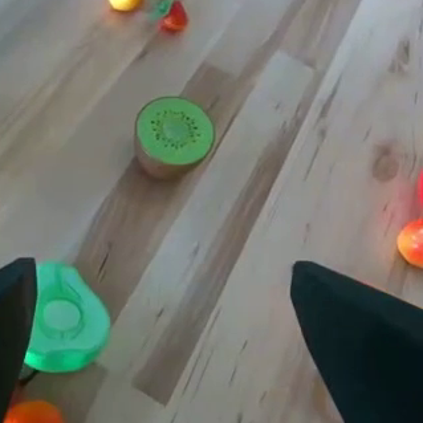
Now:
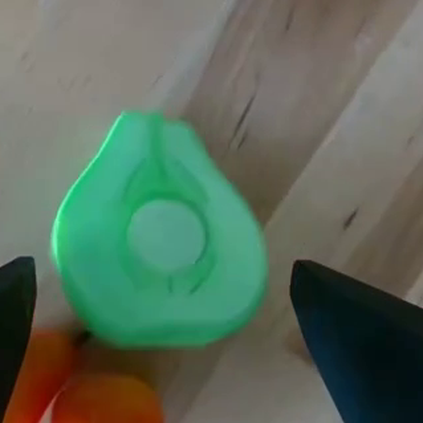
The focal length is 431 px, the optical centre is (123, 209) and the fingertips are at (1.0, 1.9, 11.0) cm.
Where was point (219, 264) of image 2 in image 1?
[86, 327]
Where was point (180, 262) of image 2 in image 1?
[67, 326]
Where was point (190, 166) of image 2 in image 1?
[74, 286]
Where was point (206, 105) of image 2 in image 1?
[84, 259]
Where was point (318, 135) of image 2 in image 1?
[140, 273]
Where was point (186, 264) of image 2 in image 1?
[70, 327]
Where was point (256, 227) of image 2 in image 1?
[107, 313]
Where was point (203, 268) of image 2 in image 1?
[78, 328]
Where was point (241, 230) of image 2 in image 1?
[99, 313]
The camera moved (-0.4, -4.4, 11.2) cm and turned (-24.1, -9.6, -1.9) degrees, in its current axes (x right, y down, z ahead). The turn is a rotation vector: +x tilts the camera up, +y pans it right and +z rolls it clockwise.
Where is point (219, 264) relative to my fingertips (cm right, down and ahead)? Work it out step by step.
In image 1: (86, 327)
Lens distortion: small
Without the rotation = (86, 327) rotated by (24.1, 9.6, 1.9) degrees = (159, 142)
Parallax in y = 142 − 264 = -122 px
Pixels from centre = 142 − 209 = -67 px
Depth = (focal length × move down − pixels from centre × move ahead) ÷ parallax = (431 × (-4.4) − (-67) × 11.2) ÷ (-122) = (-1896.4 − (-750.4)) ÷ (-122) = -1146 ÷ (-122) = 9.4 cm
Right of the camera = (x − centre x) × depth ÷ focal length = (219 − 123) × 9.4 ÷ 431 = 2.1 cm
Down from the camera = (y − centre y) × depth ÷ focal length = (264 − 209) × 9.4 ÷ 431 = 1.2 cm
Offset = (right, down, depth) − fingertips = (2.1, 1.2, 9.4) − (1.0, 1.9, 11.0) = (1.1, -0.7, -1.6) cm
Would the fingertips close on that exact spot? maybe
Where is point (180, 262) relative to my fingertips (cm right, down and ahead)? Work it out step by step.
In image 1: (67, 326)
Lens distortion: small
Without the rotation = (67, 326) rotated by (24.1, 9.6, 1.9) degrees = (140, 140)
Parallax in y = 140 − 262 = -122 px
Pixels from centre = 140 − 209 = -69 px
Depth = (focal length × move down − pixels from centre × move ahead) ÷ parallax = (431 × (-4.4) − (-69) × 11.2) ÷ (-122) = (-1896.4 − (-772.8)) ÷ (-122) = -1123.6 ÷ (-122) = 9.2 cm
Right of the camera = (x − centre x) × depth ÷ focal length = (180 − 123) × 9.2 ÷ 431 = 1.2 cm
Down from the camera = (y − centre y) × depth ÷ focal length = (262 − 209) × 9.2 ÷ 431 = 1.1 cm
Offset = (right, down, depth) − fingertips = (1.2, 1.1, 9.2) − (1.0, 1.9, 11.0) = (0.2, -0.8, -1.8) cm
Would the fingertips close on that exact spot? maybe
